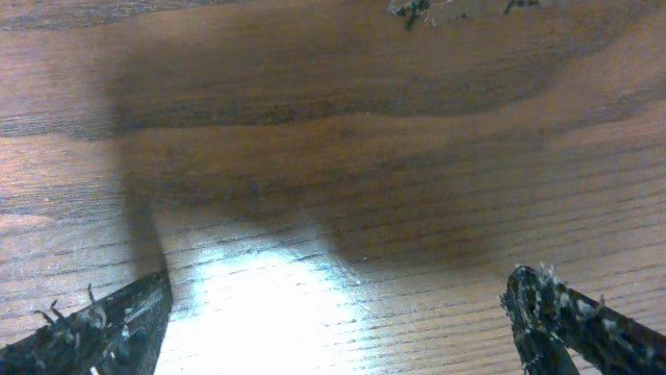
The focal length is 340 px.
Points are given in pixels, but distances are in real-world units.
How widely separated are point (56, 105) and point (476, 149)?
109 millimetres

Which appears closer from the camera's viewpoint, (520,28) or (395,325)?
(520,28)

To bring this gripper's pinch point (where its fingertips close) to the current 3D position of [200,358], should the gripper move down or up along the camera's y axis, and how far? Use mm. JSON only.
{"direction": "down", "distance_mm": 19}

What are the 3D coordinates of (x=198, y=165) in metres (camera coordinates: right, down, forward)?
(-0.035, -0.006, 0.089)

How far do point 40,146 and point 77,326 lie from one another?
0.048 meters

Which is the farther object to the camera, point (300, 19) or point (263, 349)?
point (263, 349)

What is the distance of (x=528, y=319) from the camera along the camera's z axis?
84mm

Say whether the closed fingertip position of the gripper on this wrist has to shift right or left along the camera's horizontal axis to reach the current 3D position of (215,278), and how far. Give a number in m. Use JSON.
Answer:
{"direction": "left", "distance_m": 0.033}

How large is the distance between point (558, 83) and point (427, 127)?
38mm

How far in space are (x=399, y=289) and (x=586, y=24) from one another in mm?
89

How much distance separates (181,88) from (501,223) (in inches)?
3.81

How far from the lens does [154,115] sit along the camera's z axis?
0.085 m

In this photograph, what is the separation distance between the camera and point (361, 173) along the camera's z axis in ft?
0.306

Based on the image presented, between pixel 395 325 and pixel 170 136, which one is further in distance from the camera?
pixel 395 325

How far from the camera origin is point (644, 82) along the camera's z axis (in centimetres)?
9.3

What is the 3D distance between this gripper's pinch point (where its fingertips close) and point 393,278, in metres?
0.022

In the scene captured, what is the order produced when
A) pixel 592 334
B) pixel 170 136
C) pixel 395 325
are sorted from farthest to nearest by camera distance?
pixel 395 325 > pixel 170 136 > pixel 592 334

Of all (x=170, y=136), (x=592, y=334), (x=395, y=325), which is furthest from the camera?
(x=395, y=325)

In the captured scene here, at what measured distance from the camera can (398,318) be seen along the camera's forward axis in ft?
0.350

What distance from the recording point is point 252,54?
8.3 cm

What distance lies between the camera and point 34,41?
0.257 ft

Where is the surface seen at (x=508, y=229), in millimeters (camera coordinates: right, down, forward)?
(54, 13, 102)

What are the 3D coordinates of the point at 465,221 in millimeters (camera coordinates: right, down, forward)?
(40, 10, 100)

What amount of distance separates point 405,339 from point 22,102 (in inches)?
4.90

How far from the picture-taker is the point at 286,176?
3.61 inches

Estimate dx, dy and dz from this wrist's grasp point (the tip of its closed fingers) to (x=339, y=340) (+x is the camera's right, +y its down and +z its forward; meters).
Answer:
(0.003, 0.014, 0.012)

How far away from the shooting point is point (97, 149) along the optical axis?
3.38 inches
